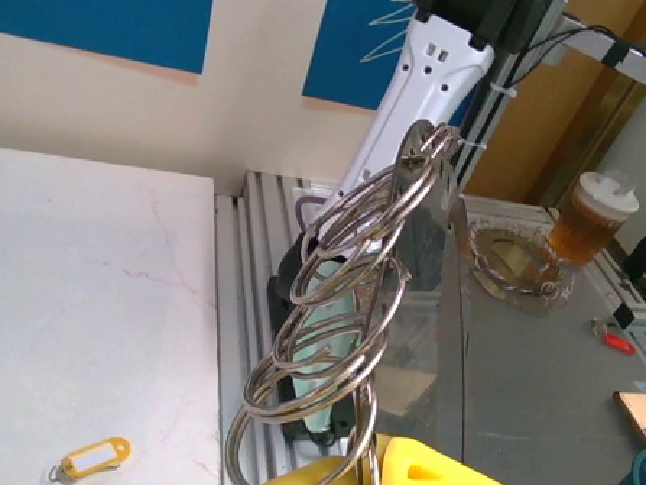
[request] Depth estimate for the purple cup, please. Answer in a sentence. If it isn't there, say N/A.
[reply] N/A
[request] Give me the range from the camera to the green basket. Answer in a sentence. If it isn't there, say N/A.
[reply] N/A
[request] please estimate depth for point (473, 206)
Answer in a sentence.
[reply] From the look of it, point (473, 206) is 891 millimetres from the camera.
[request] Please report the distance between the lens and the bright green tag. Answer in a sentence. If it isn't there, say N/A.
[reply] N/A
